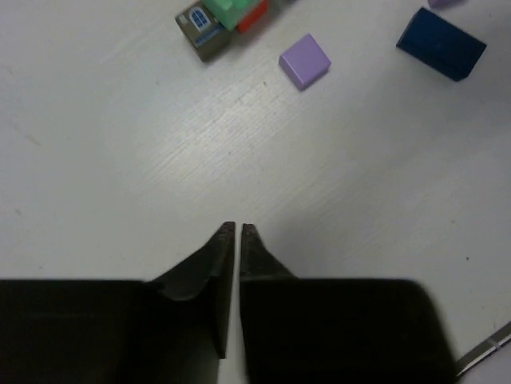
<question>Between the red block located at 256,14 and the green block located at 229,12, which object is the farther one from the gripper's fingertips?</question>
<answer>red block</answer>
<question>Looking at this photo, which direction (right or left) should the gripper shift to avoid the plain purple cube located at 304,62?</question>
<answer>left</answer>
